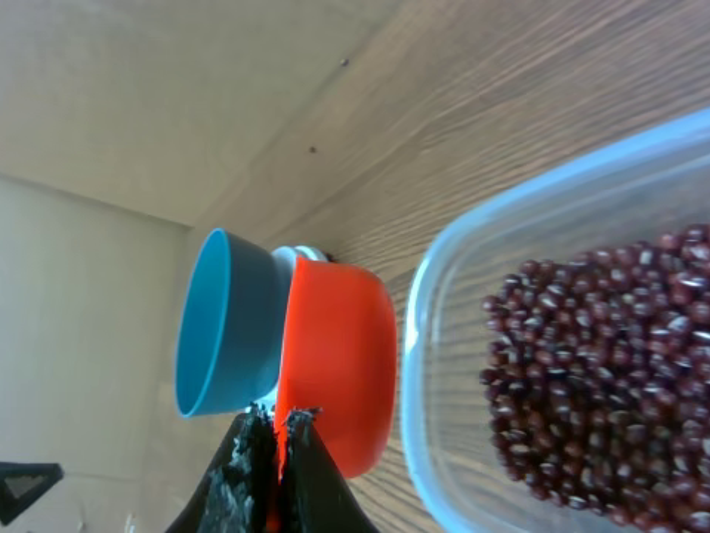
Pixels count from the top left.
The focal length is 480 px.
how far r the fingers from the bowl seen at (337, 369)
In centimeters, please. Tell me briefly. About 2.4cm.
